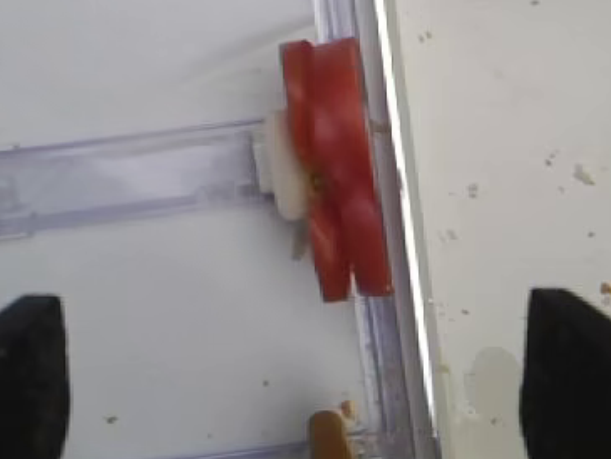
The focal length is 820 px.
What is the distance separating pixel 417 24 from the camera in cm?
32.7

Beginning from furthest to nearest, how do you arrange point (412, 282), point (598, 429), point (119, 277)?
point (119, 277) > point (412, 282) > point (598, 429)

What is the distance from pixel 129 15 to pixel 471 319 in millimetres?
188

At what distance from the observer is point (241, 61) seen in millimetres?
330

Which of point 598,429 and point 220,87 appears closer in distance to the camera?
point 598,429

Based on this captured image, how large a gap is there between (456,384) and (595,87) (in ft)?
0.442

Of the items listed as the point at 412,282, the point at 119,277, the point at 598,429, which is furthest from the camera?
the point at 119,277

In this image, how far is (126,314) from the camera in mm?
346

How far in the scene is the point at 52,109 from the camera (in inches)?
13.07

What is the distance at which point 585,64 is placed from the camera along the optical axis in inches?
13.01

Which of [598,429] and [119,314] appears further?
[119,314]

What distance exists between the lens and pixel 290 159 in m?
0.284

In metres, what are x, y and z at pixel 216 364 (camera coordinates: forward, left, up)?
(0.350, 0.037, -0.056)

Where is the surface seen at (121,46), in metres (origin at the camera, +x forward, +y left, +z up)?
(0.328, 0.075, 0.075)

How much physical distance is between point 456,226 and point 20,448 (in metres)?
0.257

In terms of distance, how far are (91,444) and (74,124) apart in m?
0.135

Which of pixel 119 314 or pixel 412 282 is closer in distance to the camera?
pixel 412 282

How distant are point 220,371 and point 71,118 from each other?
12.2cm

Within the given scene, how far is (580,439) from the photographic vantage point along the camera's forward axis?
4.07 inches

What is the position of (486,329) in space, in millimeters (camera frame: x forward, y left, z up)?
(348, -75, -41)

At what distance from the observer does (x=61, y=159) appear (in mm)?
335

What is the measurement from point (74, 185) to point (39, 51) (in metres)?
0.056

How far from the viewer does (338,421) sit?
0.993 feet
